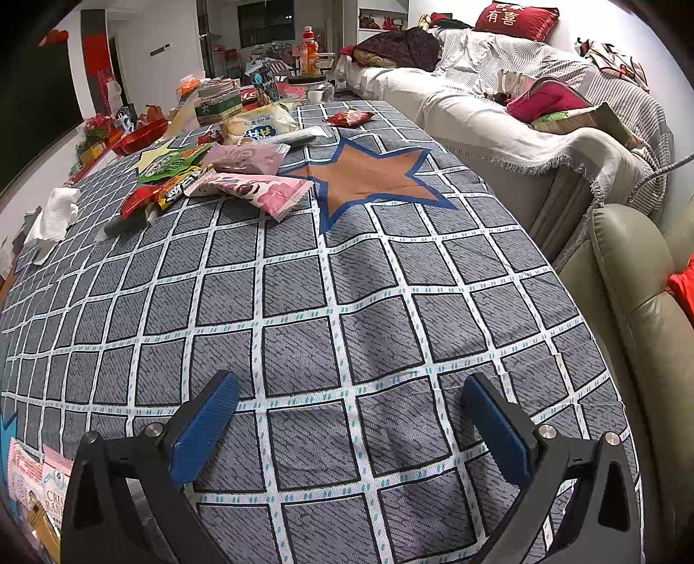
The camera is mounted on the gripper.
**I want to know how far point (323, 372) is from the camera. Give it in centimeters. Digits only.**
11.8

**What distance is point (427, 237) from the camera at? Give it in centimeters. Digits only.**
16.8

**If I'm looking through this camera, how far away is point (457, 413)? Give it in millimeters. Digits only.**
104

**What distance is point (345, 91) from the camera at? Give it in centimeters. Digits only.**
209.5

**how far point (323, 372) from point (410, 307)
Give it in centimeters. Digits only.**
5.5

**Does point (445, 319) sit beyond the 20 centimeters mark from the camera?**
Nope.

